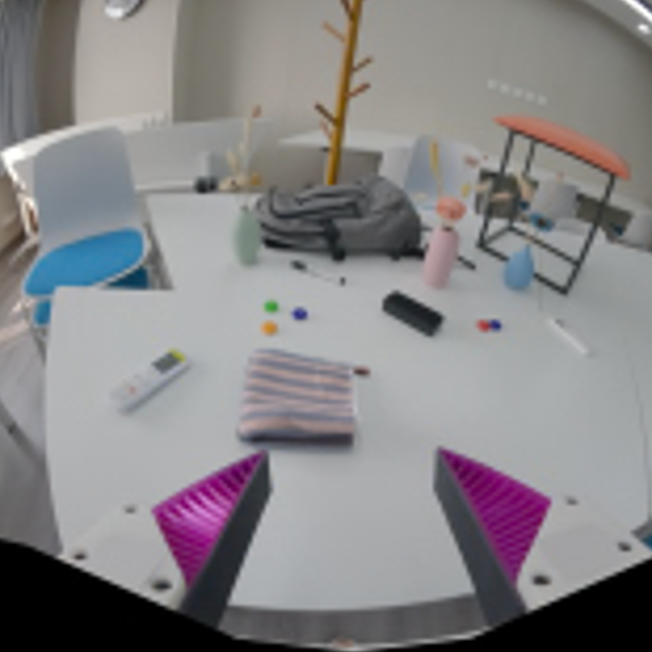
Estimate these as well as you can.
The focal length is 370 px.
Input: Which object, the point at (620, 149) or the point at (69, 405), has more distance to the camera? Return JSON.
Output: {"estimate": "point at (620, 149)"}
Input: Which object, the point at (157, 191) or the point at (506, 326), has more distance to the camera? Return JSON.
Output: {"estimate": "point at (157, 191)"}
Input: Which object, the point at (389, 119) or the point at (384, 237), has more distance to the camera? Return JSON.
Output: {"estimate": "point at (389, 119)"}
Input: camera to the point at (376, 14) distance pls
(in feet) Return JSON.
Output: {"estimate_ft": 6.5}
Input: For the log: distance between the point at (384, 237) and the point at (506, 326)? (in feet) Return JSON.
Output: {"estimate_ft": 1.3}
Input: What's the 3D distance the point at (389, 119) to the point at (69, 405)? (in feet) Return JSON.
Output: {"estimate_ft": 9.2}
